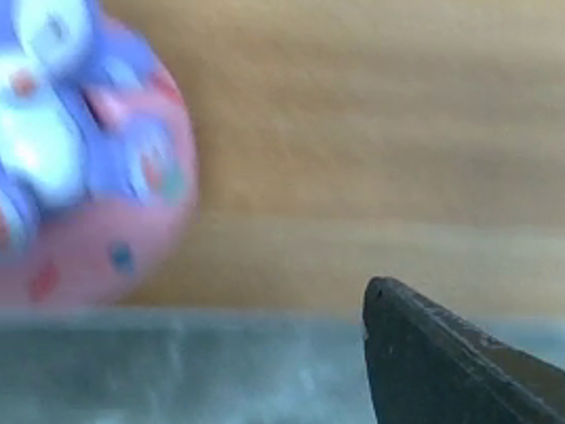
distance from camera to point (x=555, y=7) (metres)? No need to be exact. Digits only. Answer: 0.21
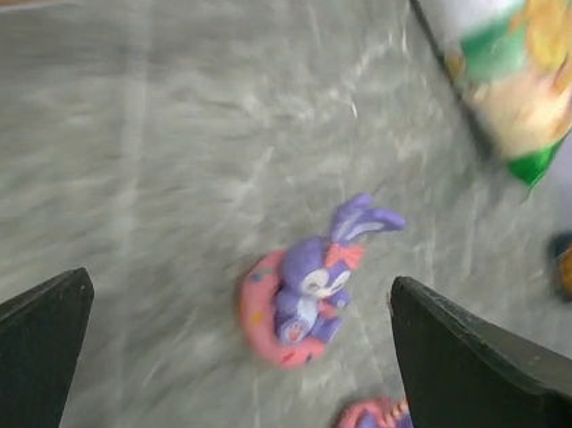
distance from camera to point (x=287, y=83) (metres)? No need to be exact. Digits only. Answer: 0.33
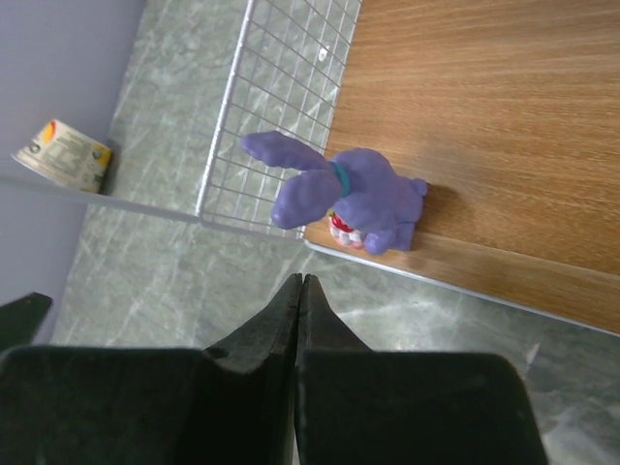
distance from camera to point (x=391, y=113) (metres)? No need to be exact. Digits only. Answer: 0.20
